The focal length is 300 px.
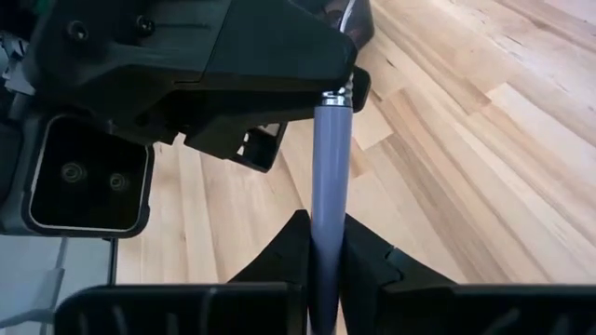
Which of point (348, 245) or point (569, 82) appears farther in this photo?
point (569, 82)

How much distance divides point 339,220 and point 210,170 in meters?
0.43

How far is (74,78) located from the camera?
0.286ft

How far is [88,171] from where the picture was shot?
0.410ft

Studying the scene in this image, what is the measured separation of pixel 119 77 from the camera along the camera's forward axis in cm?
8.9

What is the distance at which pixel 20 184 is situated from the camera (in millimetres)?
108

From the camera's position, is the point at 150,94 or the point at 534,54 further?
the point at 534,54

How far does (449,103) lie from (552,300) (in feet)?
1.12

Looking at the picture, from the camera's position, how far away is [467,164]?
29.5cm

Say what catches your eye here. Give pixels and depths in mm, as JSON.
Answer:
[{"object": "lilac-handled spoon", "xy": [331, 177], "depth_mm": 87}]

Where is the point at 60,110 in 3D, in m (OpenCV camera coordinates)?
(-0.093, -0.023, 0.118)

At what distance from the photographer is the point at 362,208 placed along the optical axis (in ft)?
1.08

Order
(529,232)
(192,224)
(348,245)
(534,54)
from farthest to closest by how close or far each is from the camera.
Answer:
(192,224) > (534,54) > (529,232) > (348,245)

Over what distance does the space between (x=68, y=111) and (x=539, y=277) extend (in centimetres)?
31.8

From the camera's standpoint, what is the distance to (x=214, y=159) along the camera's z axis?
0.50m

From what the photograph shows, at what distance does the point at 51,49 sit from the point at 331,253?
10.0 centimetres

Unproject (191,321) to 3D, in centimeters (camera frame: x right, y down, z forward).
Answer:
(-1.2, 1.8, 3.6)

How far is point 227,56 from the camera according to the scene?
8.6cm
